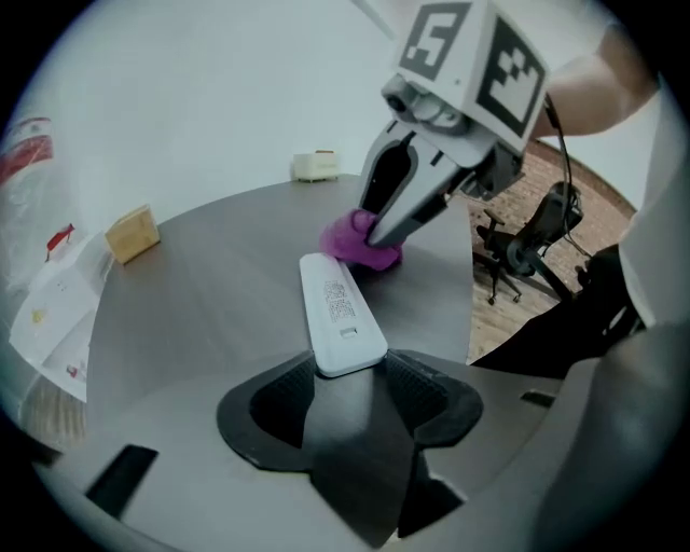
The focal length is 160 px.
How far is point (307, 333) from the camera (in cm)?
12.4
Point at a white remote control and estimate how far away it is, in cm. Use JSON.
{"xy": [348, 342], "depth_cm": 9.7}
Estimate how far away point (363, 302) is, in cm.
11.6
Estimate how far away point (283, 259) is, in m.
0.20
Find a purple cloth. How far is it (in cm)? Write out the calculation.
Pixel: (343, 240)
Opposite edges: (356, 262), (370, 213)
Size in pixels = √((370 − 356)² + (262 − 213)²) = 51 px
Actual size ≈ 4.8 cm
Distance from the camera = focal length × actual size ÷ size in pixels = 160 × 4.8 ÷ 51 = 15.1 cm
